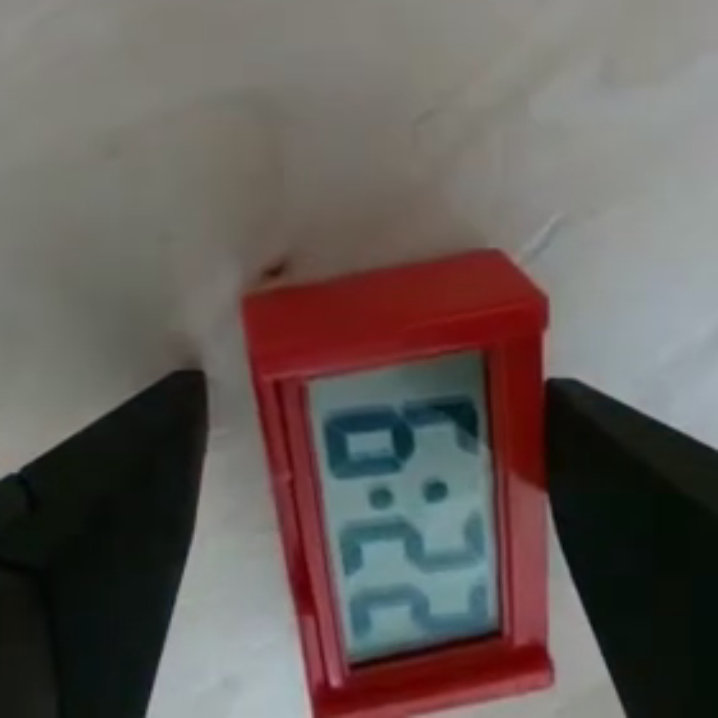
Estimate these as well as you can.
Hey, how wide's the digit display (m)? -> A gripper closing on the digit display needs an opening of about 0.021 m.
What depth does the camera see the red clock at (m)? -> The z-distance from the camera to the red clock is 0.092 m.
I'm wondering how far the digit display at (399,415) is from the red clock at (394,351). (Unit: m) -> The segment joining the red clock at (394,351) and the digit display at (399,415) has a length of 0.011 m.
